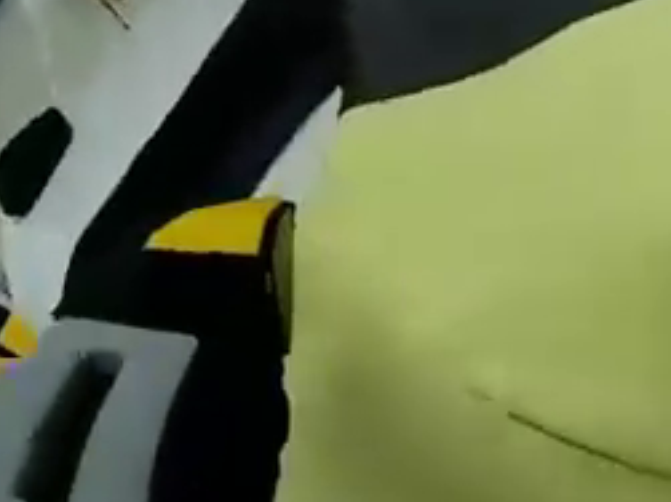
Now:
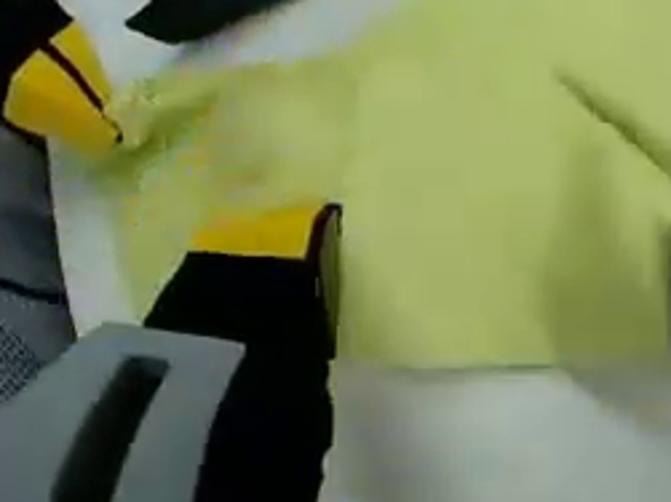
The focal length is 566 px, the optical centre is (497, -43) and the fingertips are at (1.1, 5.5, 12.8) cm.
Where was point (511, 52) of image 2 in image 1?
[396, 308]
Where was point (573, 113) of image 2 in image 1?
[467, 401]
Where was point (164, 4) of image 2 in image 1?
[79, 289]
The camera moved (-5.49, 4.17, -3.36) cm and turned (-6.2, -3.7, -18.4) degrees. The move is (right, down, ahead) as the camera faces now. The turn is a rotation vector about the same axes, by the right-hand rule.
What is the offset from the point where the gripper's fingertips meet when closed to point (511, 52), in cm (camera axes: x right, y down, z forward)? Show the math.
In image 1: (396, 308)
Lens distortion: too large to triangulate
Depth by eye ≈ 18.4 cm
Right of the camera = (x − centre x) × depth / focal length = (511 − 497) × 18.4 / 566 = 0.5 cm
Down from the camera = (y − centre y) × depth / focal length = (52 − (-43)) × 18.4 / 566 = 3.1 cm
Offset = (right, down, depth) − fingertips = (0.5, 3.1, 18.4) − (1.1, 5.5, 12.8) = (-0.6, -2.4, 5.6) cm
Is that point where the fingertips would close? no
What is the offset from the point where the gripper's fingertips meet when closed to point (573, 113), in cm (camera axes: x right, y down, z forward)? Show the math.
In image 1: (467, 401)
Lens distortion: too large to triangulate
Depth by eye ≈ 16.1 cm
Right of the camera ≈ 2.2 cm
Down from the camera ≈ 4.6 cm
Offset = (right, down, depth) − fingertips = (2.2, 4.6, 16.1) − (1.1, 5.5, 12.8) = (1.1, -0.9, 3.3) cm
Is that point where the fingertips would close? no
